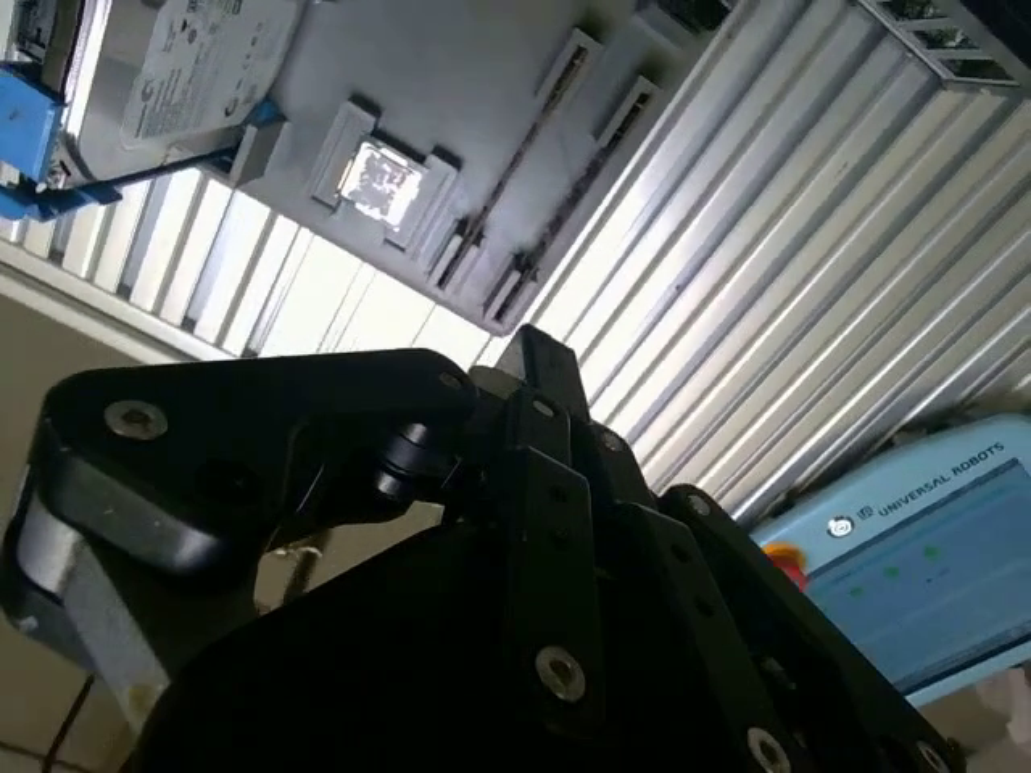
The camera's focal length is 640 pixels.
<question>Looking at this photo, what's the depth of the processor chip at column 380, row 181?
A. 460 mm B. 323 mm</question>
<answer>B.</answer>
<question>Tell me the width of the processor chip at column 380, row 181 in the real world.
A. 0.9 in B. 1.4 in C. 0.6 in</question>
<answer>B.</answer>
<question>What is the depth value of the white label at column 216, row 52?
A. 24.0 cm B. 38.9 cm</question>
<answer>A.</answer>
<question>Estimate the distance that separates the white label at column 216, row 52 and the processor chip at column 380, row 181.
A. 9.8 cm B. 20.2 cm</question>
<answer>A.</answer>
